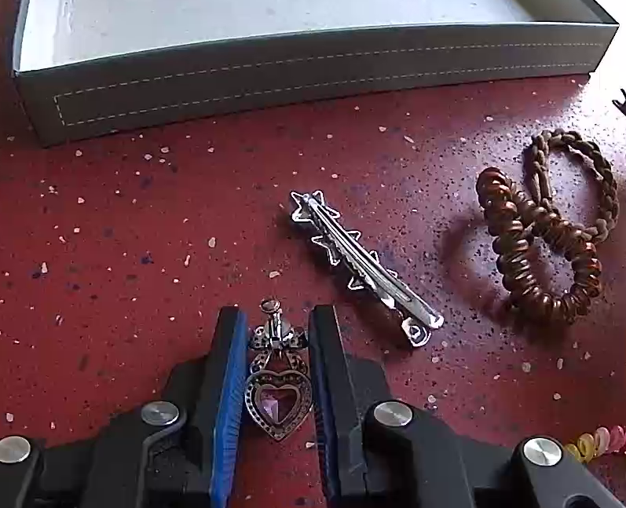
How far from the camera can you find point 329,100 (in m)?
0.190

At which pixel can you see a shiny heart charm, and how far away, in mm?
(276, 386), 124 mm

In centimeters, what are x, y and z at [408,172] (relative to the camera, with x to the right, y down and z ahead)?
(3.6, -3.0, 17.8)

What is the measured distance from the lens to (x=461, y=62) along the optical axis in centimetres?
19.5

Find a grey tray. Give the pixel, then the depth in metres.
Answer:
(313, 76), 0.176 metres

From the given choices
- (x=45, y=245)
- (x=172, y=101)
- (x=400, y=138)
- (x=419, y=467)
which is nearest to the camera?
(x=419, y=467)

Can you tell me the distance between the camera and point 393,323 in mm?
147

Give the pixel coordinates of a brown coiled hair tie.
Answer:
(533,257)

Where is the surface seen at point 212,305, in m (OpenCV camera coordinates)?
(-0.030, 0.016, 0.143)

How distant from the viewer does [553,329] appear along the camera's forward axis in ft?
0.504

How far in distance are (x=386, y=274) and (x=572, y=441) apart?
85mm

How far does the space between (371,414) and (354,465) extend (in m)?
0.010

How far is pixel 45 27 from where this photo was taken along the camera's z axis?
0.174 meters

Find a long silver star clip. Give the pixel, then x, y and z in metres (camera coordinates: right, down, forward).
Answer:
[364, 268], at (0.016, 0.005, 0.147)

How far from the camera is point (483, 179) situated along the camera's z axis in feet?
0.512

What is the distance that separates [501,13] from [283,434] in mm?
253

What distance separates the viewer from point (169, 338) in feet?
0.445

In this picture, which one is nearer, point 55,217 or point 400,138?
point 55,217

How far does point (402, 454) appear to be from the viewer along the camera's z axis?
75 mm

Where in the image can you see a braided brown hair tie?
[580,162]

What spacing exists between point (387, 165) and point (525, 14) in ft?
0.547

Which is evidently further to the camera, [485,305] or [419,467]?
[485,305]
